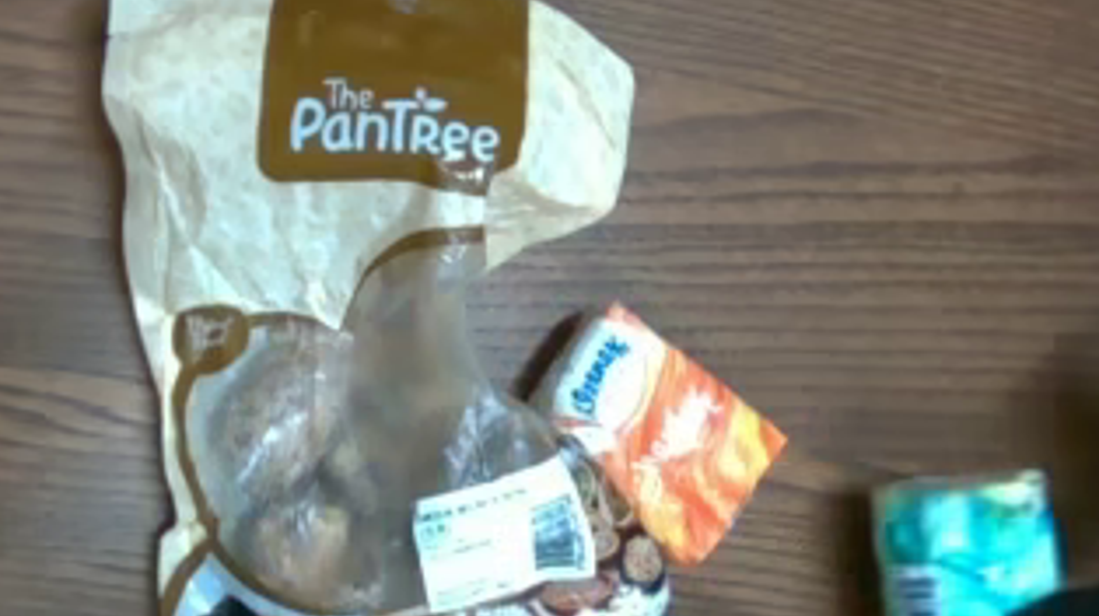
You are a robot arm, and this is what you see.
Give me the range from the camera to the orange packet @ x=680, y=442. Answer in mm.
351
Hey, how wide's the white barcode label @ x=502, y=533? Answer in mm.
31
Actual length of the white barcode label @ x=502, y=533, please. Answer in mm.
47
